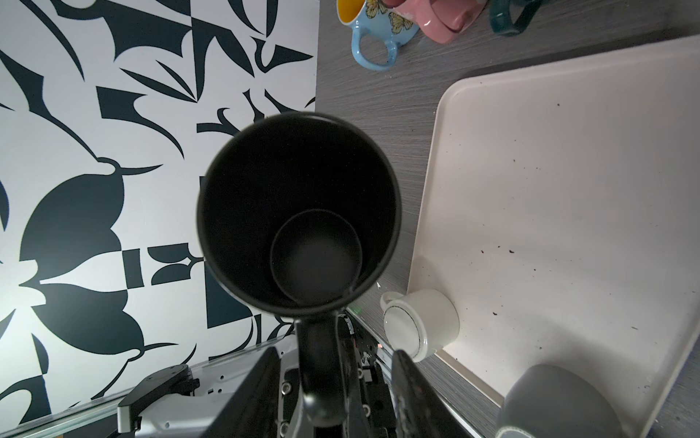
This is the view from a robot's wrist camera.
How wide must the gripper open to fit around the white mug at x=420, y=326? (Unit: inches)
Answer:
4.4 in
